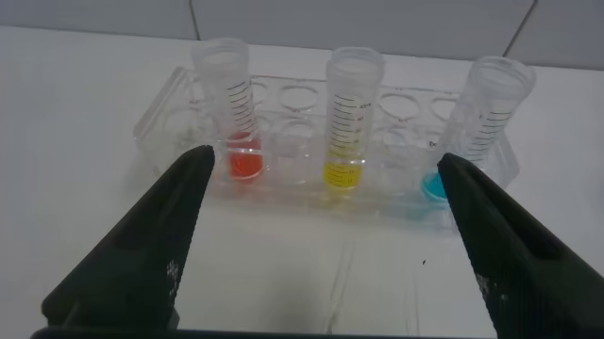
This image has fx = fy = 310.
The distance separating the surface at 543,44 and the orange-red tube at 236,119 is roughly 0.395 metres.
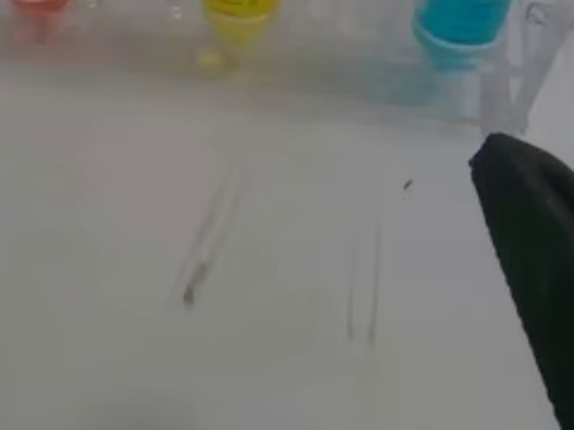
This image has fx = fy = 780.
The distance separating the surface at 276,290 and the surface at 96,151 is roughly 0.080 metres.
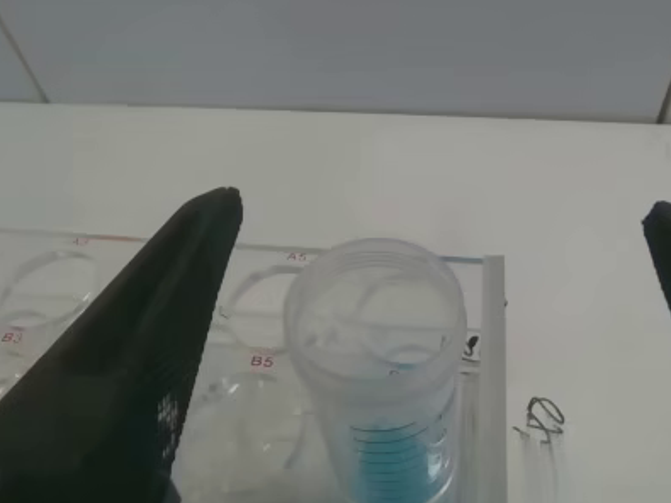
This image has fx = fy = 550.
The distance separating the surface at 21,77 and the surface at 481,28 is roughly 0.299 metres.
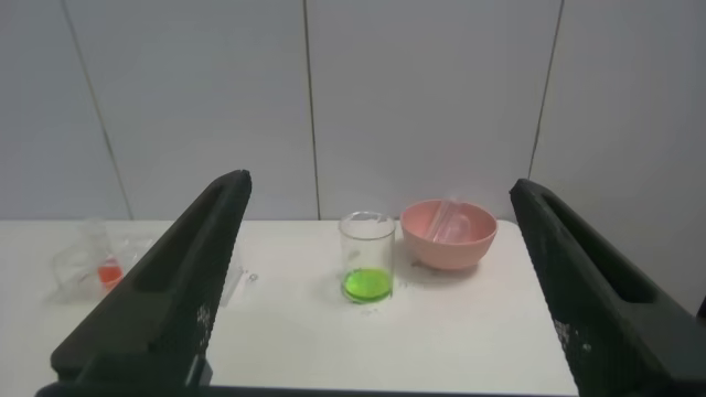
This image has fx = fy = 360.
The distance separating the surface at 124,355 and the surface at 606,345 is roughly 0.093 metres.
